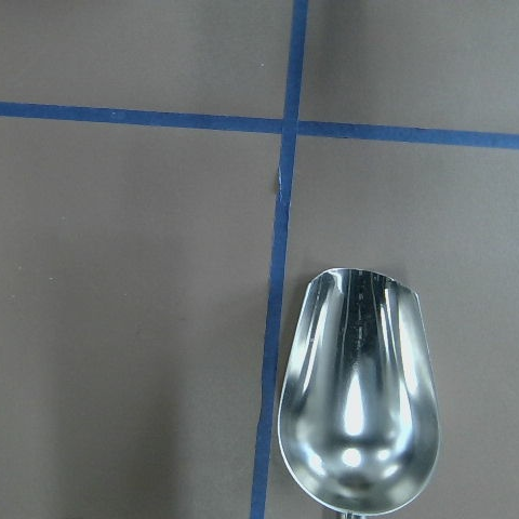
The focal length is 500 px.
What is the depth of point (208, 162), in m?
0.350
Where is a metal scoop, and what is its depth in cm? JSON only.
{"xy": [358, 418], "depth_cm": 32.1}
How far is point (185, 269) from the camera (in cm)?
35.1
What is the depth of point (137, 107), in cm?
35.2
